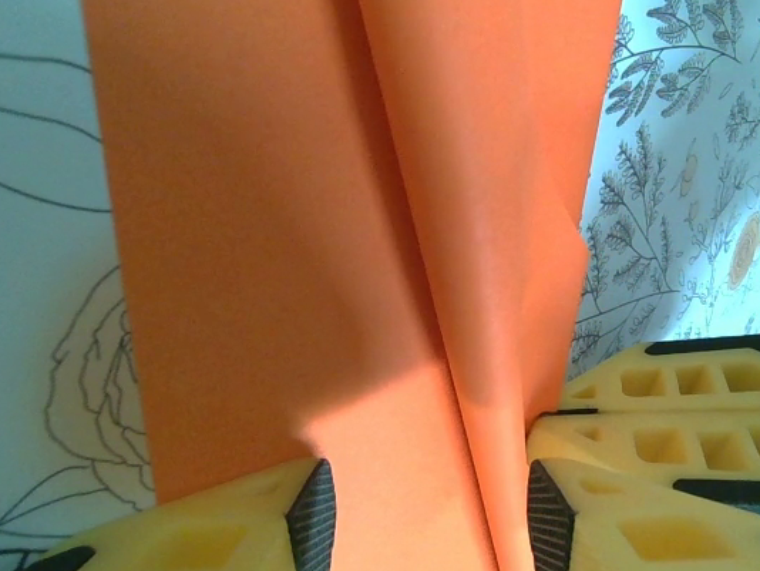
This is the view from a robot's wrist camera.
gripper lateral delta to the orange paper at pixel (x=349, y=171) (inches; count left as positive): +0.5
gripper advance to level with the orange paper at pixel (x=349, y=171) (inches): 0.4
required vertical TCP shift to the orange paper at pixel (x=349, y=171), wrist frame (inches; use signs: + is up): +2.0
